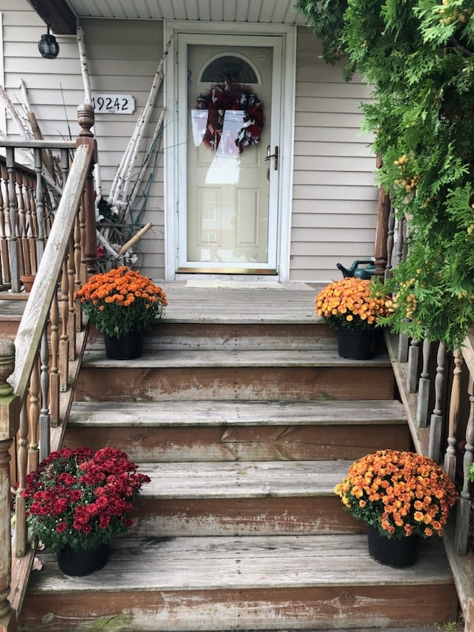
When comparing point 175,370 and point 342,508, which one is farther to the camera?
point 175,370

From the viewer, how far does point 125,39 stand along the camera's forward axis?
420 cm

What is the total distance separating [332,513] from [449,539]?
1.37 feet

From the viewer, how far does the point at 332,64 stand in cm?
413

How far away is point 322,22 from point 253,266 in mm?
1933

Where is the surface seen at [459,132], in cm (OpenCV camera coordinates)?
(64, -53, 152)

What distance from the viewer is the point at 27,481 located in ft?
5.77

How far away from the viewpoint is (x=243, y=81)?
14.3 ft

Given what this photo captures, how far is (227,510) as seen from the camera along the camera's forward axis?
1991 mm

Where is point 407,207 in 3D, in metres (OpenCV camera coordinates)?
(0.51, -0.32, 1.56)

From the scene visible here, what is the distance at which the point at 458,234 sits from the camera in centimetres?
137

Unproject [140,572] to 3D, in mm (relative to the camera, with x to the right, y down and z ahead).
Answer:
(-327, 866, 1775)

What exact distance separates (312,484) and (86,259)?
5.28 ft

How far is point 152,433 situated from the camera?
223cm

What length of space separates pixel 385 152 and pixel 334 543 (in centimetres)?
140

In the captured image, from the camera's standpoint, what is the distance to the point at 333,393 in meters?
2.51

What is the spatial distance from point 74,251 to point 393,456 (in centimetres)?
172

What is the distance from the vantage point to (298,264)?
4465 mm

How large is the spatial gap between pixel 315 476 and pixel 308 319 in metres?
0.89

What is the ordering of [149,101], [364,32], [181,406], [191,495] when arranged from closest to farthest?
[364,32], [191,495], [181,406], [149,101]

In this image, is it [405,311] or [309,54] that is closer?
[405,311]

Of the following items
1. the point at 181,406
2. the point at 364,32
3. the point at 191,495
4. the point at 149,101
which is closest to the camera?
the point at 364,32

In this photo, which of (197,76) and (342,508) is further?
(197,76)
